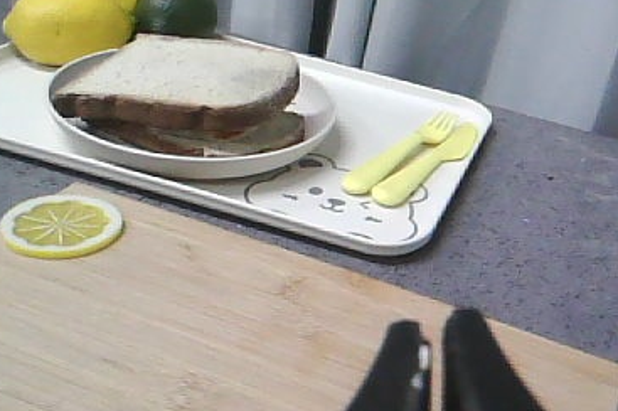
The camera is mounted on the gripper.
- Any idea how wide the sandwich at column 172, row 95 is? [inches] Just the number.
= 5.8
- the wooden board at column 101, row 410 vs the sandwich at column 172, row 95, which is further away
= sandwich
